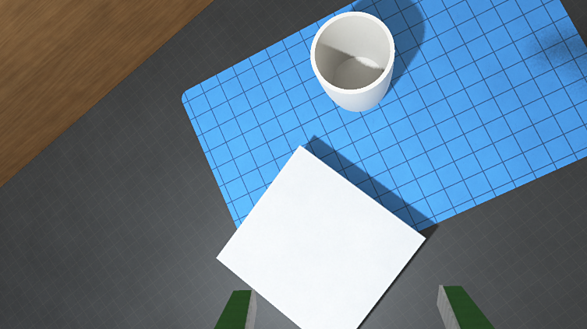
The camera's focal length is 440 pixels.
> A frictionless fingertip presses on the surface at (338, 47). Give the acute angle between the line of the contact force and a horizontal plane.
4°
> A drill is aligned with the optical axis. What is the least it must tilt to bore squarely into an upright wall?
77°
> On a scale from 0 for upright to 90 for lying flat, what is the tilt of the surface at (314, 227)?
90°
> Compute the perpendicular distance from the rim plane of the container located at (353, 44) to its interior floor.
10.8 cm
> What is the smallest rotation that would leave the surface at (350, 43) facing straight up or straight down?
86°
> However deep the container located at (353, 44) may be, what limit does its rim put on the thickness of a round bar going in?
7.8 cm
